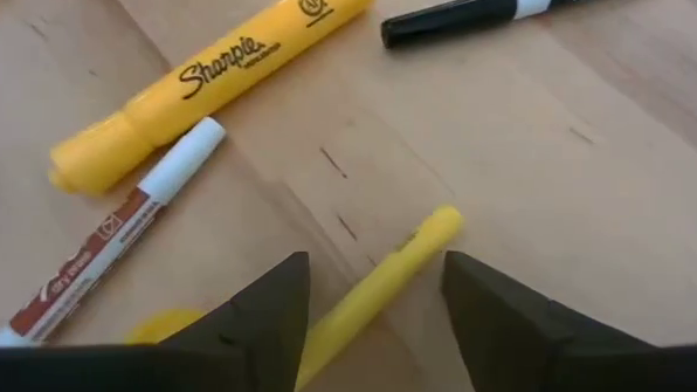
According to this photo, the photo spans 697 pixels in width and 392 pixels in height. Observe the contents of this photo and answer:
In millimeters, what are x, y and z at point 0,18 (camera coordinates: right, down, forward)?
(-128, -65, 139)

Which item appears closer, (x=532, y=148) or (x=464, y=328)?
(x=464, y=328)

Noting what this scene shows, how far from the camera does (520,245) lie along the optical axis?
0.347 feet

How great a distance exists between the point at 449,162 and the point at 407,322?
0.048m

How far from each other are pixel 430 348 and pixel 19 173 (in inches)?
5.36

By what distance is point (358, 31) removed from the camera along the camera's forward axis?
131 mm

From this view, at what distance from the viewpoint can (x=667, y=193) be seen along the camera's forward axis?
10.9 cm

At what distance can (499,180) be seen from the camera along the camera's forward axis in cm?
11.2

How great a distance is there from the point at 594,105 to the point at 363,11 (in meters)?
0.082

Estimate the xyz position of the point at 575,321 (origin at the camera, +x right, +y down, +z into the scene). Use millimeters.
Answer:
(41, 22, 67)

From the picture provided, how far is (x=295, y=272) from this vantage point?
8.7 cm

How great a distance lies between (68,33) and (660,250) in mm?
203

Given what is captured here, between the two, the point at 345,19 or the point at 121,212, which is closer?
the point at 121,212

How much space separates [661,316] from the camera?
0.323 feet

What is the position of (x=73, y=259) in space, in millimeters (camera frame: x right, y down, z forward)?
(-77, 18, 104)

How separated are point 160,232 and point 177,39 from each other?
2.74 inches

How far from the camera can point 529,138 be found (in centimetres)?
11.6

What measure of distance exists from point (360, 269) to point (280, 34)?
0.076 meters

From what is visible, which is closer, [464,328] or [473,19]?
[464,328]

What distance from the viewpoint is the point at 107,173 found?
11.2cm

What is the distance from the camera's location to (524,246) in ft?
0.347
